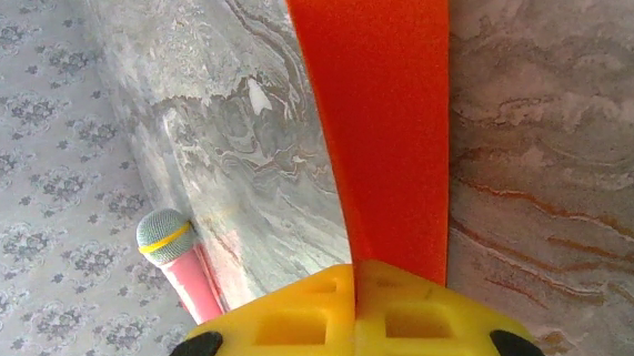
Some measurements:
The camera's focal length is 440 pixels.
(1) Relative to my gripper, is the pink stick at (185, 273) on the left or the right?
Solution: Left.
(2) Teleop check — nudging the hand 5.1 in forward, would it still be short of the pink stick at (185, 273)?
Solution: Yes.
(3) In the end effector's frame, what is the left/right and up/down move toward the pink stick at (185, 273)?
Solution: Left: 6.6 in, down: 10.1 in.
